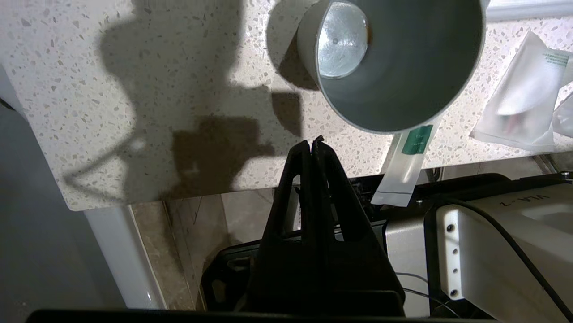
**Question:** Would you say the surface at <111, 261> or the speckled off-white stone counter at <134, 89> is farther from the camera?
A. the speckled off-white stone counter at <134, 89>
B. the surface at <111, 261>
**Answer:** B

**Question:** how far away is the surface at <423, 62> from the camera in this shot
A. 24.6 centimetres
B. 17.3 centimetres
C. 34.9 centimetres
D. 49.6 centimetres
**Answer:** B

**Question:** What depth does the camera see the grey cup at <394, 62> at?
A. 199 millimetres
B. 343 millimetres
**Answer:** A

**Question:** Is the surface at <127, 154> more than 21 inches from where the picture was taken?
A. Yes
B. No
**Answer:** B

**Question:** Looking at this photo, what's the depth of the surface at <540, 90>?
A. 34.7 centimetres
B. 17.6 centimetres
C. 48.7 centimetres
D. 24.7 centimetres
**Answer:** D

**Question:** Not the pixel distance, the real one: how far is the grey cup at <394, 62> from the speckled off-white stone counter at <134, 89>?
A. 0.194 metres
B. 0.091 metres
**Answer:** A

